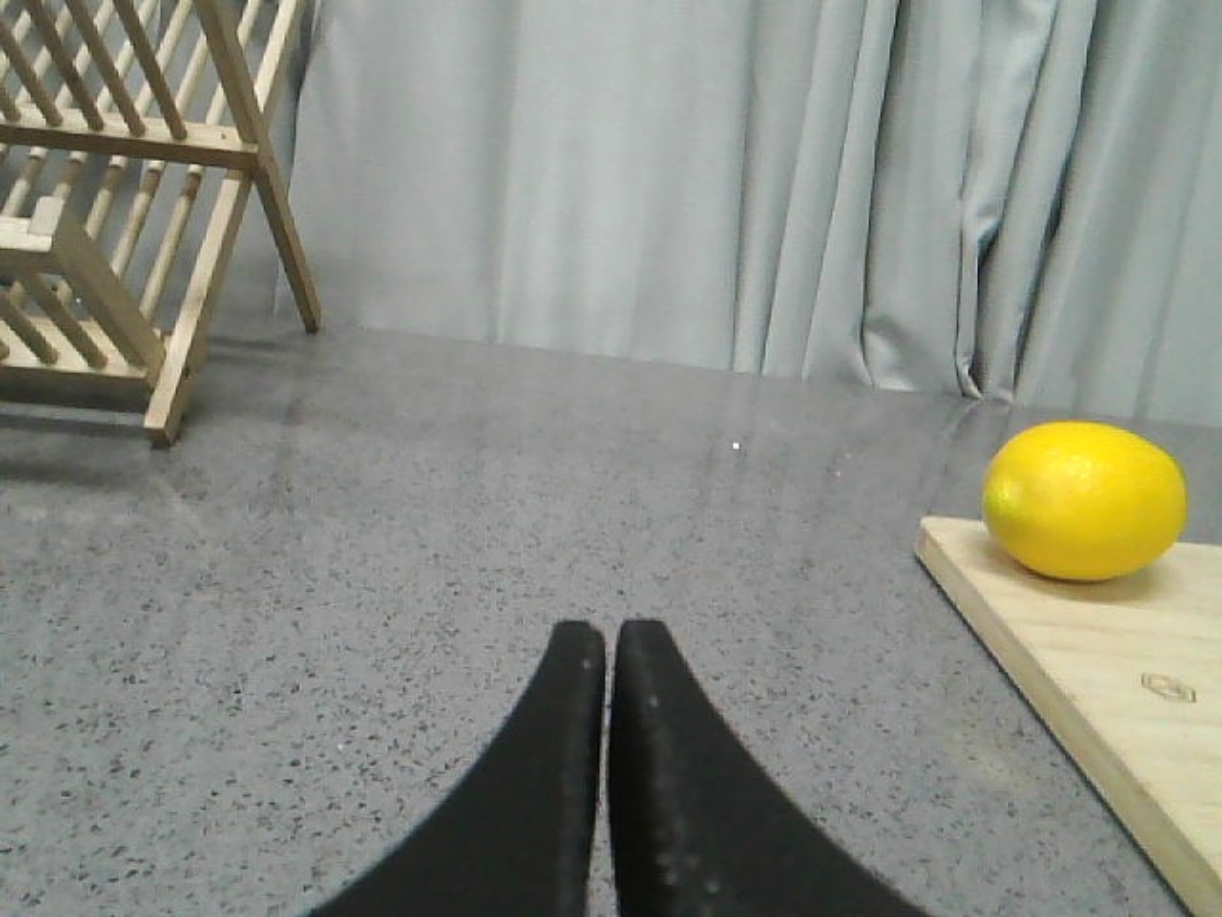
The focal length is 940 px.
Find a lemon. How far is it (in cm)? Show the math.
Position in the image: (1081, 501)
Edge pixels: (1085, 421), (1085, 581)
Size in the image = 581 - 421 = 160 px
Real size ≈ 6.6 cm
Depth = focal length × real size / size in the image = 940 × 6.6 / 160 = 38.8 cm
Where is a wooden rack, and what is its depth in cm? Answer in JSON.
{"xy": [136, 193], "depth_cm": 56.7}
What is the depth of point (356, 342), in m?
0.720
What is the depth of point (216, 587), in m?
0.352
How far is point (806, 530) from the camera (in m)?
0.470
